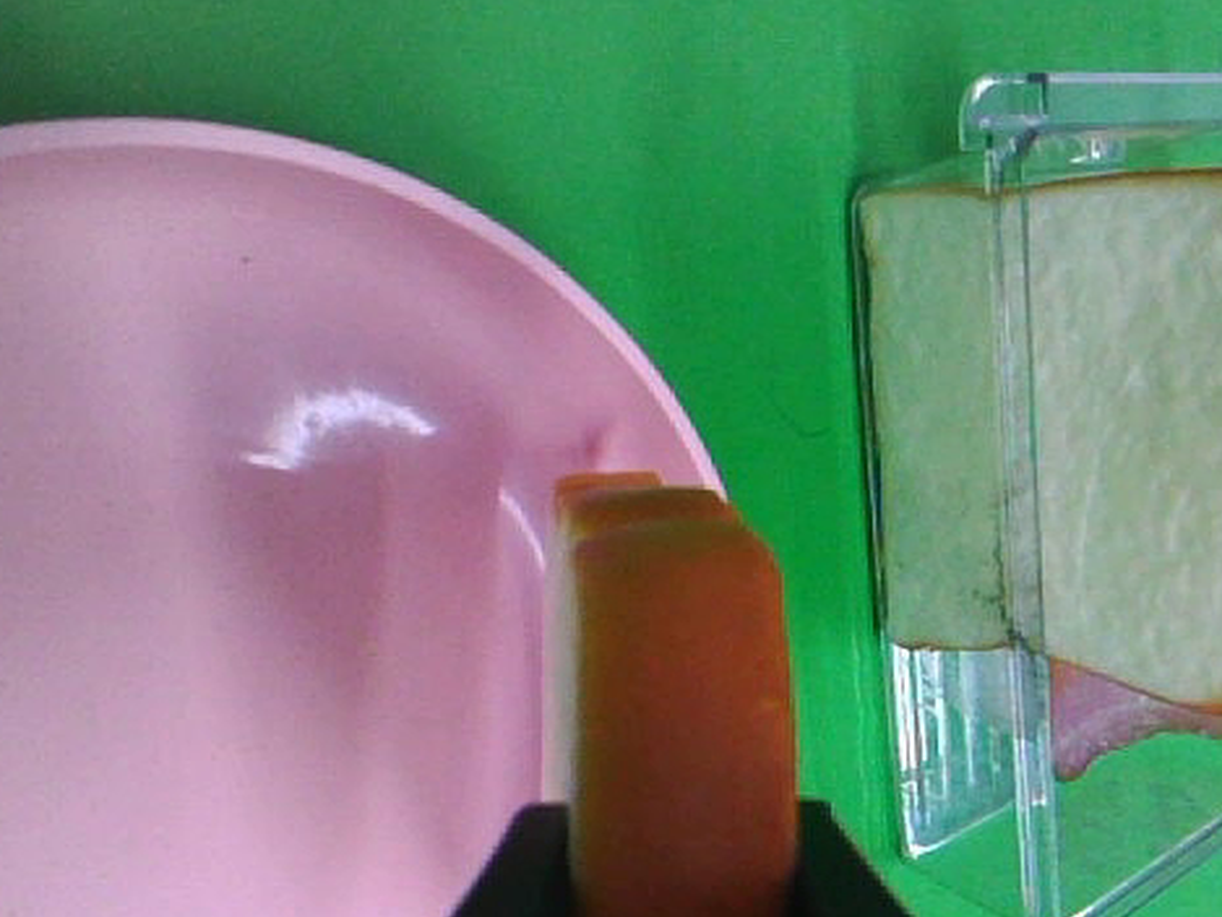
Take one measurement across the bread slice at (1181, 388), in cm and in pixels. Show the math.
Actual size ≈ 10.0 cm
Edges: (1181, 173), (1181, 702)
Size in the image = 702 − 173 = 529 px
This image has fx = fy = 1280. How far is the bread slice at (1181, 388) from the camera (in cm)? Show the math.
Depth = focal length × actual size ÷ size in the image = 1280 × 10.0 ÷ 529 = 24.2 cm
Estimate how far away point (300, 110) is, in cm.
21.2
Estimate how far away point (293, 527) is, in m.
0.214
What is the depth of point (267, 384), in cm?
20.7
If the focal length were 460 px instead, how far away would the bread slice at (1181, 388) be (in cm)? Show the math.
Depth = focal length × actual size ÷ size in the image = 460 × 10.0 ÷ 529 = 8.7 cm
